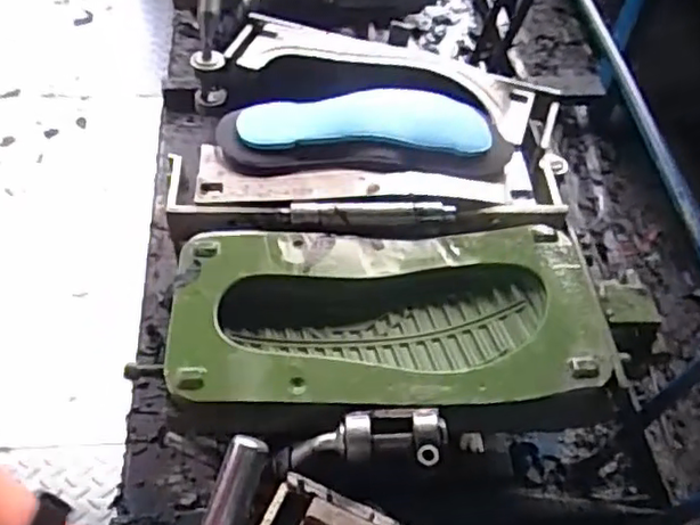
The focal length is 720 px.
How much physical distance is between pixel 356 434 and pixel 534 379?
0.474 feet

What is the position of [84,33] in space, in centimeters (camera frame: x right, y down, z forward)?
(-79.7, -68.9, 216.0)

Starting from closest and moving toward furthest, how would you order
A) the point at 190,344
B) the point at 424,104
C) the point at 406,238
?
the point at 190,344 → the point at 406,238 → the point at 424,104

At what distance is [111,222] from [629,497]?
136.3cm

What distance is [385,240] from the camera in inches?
25.27

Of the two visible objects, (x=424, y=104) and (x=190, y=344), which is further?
(x=424, y=104)

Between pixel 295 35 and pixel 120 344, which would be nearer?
pixel 295 35

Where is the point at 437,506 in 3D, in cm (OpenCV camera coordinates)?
(7.9, 22.0, 65.2)

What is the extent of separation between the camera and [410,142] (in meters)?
0.696

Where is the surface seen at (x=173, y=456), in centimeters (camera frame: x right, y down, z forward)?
(-16.3, 18.0, 67.0)

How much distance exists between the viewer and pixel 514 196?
69.7 centimetres

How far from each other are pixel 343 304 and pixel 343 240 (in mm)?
58

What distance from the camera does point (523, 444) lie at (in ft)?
2.290

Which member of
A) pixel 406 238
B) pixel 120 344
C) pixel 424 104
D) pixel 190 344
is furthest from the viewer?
pixel 120 344

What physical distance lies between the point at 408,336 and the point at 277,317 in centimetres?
11.2

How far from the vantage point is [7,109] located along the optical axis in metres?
1.931

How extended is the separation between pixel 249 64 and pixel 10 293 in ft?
3.456

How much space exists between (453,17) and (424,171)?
22.38 inches

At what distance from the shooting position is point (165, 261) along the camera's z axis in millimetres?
826

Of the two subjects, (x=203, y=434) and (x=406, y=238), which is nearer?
(x=203, y=434)

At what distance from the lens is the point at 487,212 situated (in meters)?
0.673

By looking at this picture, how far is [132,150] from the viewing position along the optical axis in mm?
1848

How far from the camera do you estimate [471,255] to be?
2.090ft
